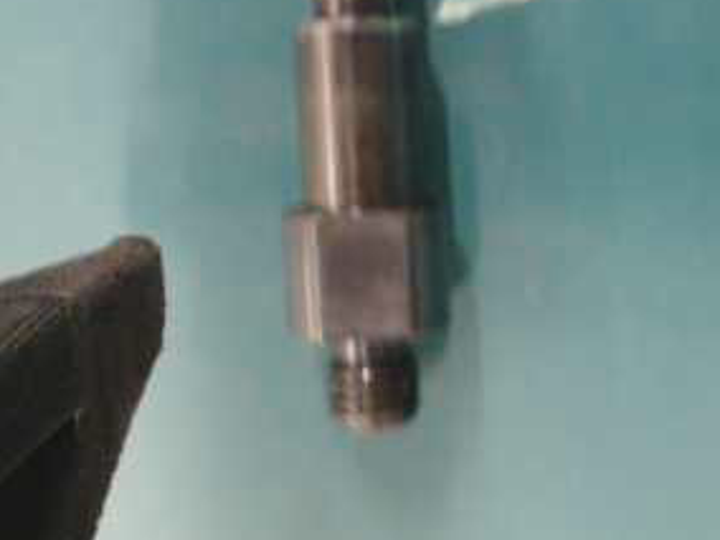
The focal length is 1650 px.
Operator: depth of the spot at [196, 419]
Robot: 20.2 centimetres
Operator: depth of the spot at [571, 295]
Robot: 19.9 centimetres
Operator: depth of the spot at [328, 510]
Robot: 20.6 centimetres
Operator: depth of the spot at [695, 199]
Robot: 19.7 centimetres
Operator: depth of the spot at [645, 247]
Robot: 19.8 centimetres
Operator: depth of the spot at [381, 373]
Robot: 19.4 centimetres
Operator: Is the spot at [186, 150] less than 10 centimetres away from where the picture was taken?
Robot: No
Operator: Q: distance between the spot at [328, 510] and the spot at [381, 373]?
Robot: 2.2 centimetres
